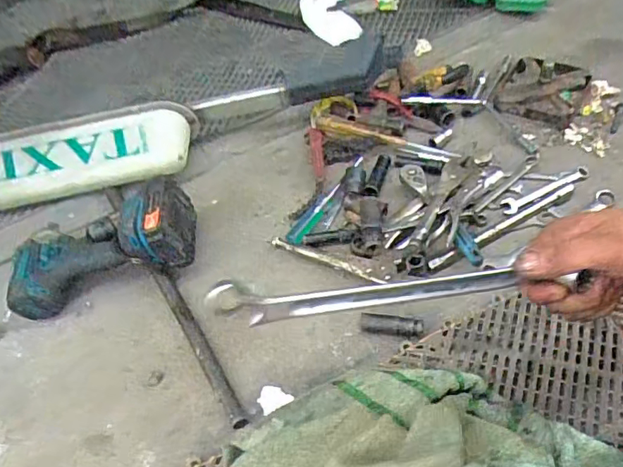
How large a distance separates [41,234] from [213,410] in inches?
13.91

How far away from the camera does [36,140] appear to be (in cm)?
87.6

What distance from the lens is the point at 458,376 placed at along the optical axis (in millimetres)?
500

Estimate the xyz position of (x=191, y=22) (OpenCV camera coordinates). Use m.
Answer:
(-0.226, -0.413, 1.187)

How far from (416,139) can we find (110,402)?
1.894ft

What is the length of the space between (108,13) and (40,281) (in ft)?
2.731

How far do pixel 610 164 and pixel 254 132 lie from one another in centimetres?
56.6

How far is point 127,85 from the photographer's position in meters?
1.045

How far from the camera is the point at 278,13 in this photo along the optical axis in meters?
1.149

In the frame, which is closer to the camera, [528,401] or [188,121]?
[528,401]

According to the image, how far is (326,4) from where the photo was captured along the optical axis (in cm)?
114.4

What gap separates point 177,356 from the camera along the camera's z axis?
67.5cm

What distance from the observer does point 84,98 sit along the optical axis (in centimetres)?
105.1

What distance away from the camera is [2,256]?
864 millimetres

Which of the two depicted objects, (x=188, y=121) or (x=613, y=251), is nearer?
(x=613, y=251)

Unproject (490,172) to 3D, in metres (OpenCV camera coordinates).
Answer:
(0.267, -0.088, 0.752)

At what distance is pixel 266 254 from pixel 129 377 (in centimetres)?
23.7

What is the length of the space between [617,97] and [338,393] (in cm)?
66.2

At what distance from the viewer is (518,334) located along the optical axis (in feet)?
1.894

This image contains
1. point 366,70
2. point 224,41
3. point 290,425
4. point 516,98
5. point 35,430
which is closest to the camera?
point 290,425

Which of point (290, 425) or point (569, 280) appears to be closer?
point (569, 280)

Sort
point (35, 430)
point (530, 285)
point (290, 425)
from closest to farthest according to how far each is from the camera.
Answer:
point (530, 285), point (290, 425), point (35, 430)

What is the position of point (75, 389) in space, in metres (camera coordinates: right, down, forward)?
(-0.279, 0.193, 0.661)
